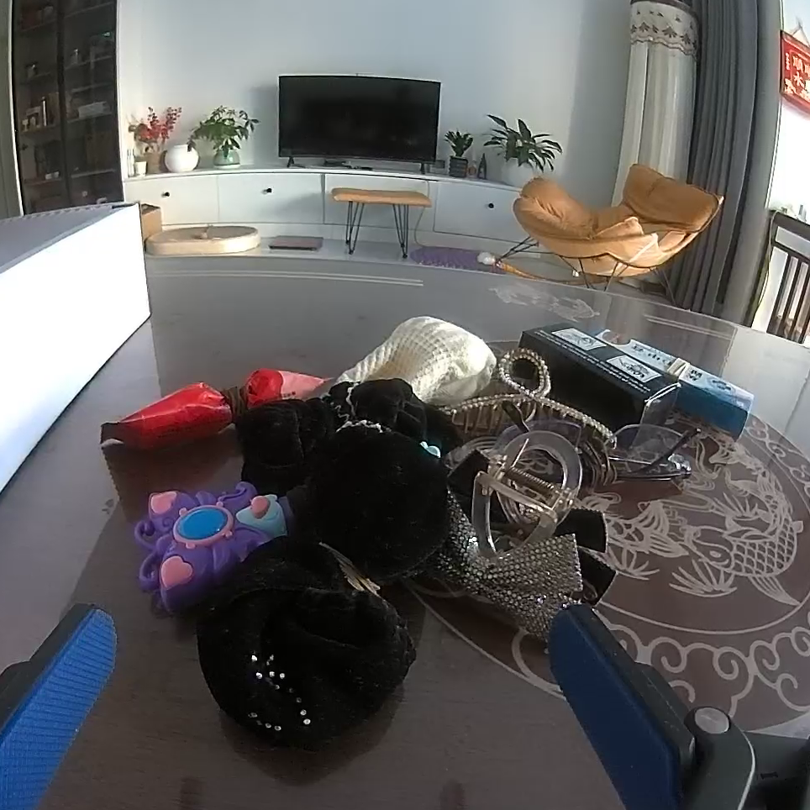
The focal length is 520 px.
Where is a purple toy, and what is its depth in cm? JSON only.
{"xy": [198, 535], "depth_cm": 19.3}
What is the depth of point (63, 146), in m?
2.551
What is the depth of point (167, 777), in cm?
13.6
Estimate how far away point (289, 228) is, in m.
2.726
